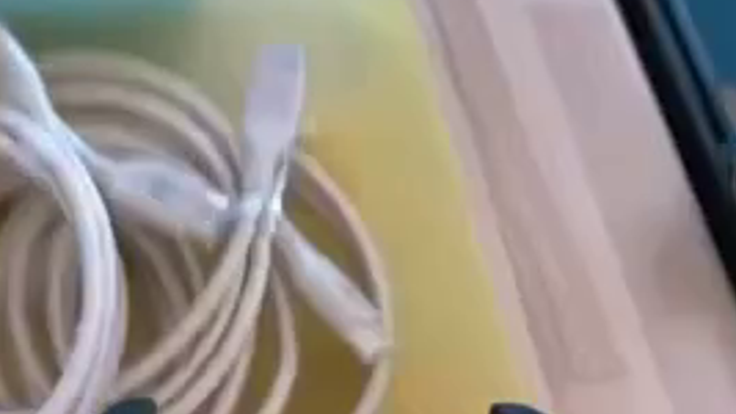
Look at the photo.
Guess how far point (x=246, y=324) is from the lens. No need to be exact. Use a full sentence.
The estimated depth of point (x=246, y=324) from the camera is 262 millimeters.
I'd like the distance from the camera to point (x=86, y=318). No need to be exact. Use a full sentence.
The camera is separated from point (x=86, y=318) by 237 millimeters.
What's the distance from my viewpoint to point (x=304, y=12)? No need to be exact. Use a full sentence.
The depth at point (x=304, y=12) is 330 millimeters.
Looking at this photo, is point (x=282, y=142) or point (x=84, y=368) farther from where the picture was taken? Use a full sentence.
For point (x=282, y=142) versus point (x=84, y=368), the deeper object is point (x=282, y=142).
